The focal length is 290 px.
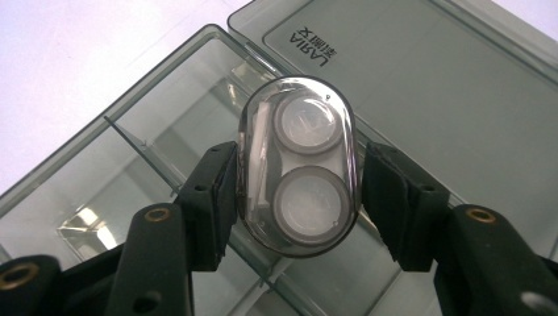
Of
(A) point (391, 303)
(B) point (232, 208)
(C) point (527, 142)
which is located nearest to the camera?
(B) point (232, 208)

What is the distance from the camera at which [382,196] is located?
0.084 metres

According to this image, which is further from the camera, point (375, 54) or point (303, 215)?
point (375, 54)

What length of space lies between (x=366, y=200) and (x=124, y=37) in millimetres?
174

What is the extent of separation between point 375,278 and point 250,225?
0.086 m

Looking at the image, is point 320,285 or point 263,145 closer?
point 263,145

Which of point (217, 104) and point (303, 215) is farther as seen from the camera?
point (217, 104)

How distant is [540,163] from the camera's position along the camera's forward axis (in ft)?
0.516

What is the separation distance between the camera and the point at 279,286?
13.9cm

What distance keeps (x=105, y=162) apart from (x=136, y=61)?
64mm

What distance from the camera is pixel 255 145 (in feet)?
0.291

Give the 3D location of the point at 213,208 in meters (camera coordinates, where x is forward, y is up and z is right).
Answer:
(0.072, -0.013, -0.016)

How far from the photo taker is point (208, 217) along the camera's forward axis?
0.070m

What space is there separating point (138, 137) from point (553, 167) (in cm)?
23.0

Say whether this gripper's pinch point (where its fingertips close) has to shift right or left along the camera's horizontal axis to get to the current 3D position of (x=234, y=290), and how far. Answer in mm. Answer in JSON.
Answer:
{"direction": "left", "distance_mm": 30}

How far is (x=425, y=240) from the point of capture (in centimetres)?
7.2

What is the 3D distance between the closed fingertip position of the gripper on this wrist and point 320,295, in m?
0.067

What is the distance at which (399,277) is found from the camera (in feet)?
0.460

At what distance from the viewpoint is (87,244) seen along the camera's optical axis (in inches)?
5.64

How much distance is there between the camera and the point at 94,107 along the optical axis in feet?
0.539

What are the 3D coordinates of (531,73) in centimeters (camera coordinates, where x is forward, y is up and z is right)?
(17.2, 5.1, 15.3)

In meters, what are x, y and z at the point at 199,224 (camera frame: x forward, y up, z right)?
(0.071, -0.016, -0.020)

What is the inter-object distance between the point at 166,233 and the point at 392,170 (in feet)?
0.197

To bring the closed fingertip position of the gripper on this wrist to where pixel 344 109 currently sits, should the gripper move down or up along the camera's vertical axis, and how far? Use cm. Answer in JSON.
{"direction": "up", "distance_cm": 2.2}

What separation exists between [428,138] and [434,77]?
0.041 metres

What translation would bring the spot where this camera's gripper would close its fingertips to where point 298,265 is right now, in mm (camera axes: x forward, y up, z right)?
(29, -47, 1)

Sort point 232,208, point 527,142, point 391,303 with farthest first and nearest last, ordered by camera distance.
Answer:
1. point 527,142
2. point 391,303
3. point 232,208
